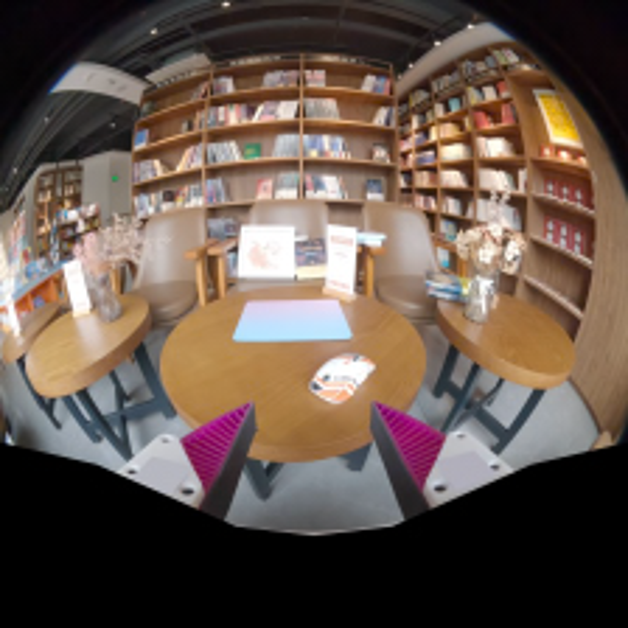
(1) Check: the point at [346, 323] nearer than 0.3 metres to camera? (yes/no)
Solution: No.
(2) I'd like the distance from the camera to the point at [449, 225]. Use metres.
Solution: 2.779 metres.
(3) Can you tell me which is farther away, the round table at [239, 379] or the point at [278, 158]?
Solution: The point at [278, 158].
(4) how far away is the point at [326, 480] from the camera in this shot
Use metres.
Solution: 0.656 metres.
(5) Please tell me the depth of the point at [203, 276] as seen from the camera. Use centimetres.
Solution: 100.7 centimetres.
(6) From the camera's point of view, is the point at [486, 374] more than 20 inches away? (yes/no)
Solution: Yes.
